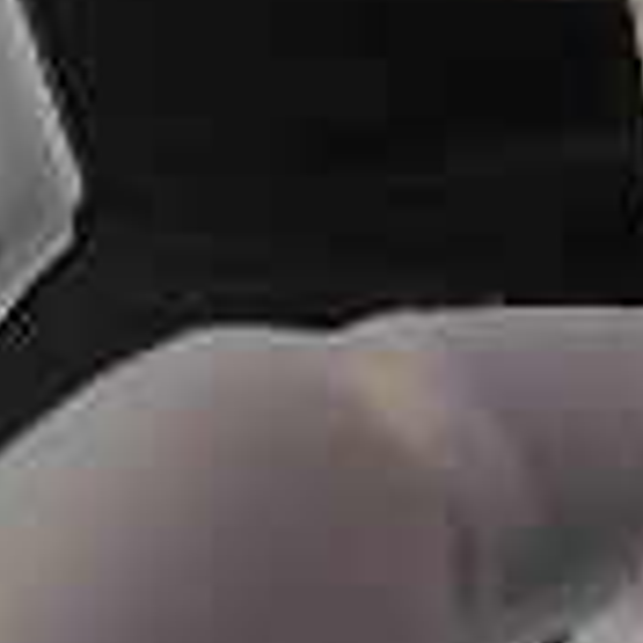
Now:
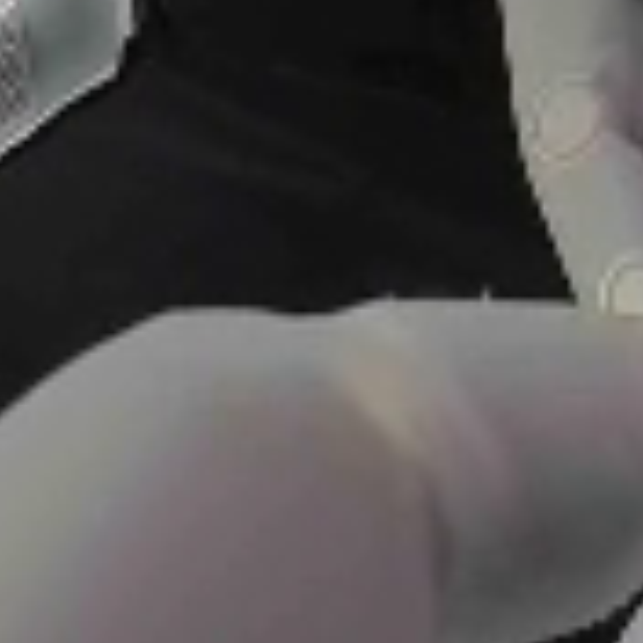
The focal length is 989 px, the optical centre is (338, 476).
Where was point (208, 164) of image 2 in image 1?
[176, 300]
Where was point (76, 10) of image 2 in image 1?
[24, 190]
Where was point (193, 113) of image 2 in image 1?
[154, 254]
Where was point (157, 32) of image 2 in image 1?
[105, 188]
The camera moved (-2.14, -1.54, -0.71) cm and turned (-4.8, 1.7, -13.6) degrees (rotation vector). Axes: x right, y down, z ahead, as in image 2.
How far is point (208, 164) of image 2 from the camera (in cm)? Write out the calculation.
Match in image 1: (176, 300)
Lens distortion: too large to triangulate
Estimated depth ≈ 144.7 cm
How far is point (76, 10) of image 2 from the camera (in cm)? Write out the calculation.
Match in image 1: (24, 190)
Lens distortion: too large to triangulate
Estimated depth ≈ 152.5 cm
